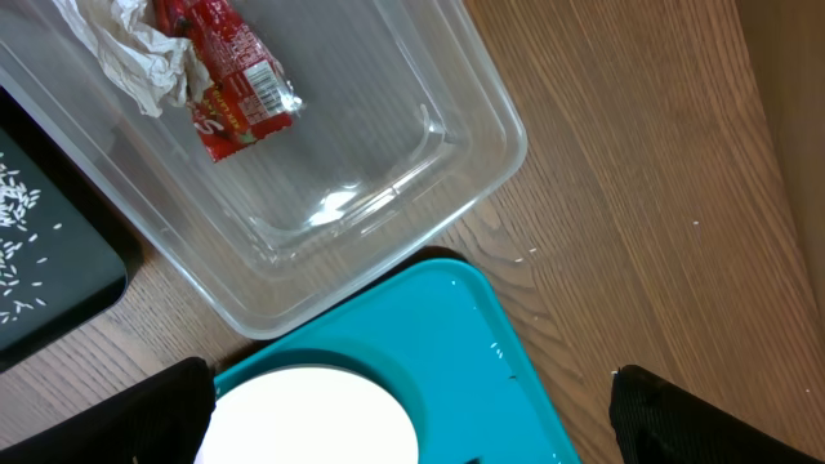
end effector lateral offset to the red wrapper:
Left by 0.105 meters
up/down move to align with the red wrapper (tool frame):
Up by 0.027 meters
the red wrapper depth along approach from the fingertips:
0.197 meters
